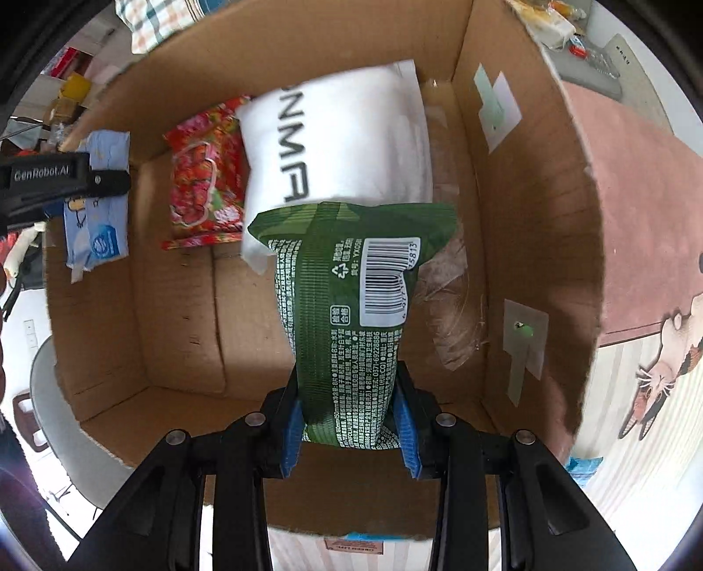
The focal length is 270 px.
does the cardboard box near column 536, row 246 exceed 140 mm in distance from the camera -> nope
Looking from the camera, how much further away is the spot at column 473, row 335 than the green packet near column 352, row 308? -> Roughly 84 mm.
Can you measure the spot at column 274, row 141 to the cardboard box near column 536, row 246? -> About 131 mm apart.
Identify the one closer to the camera: the spot at column 374, row 392 or the spot at column 274, row 141. -> The spot at column 374, row 392 is in front.
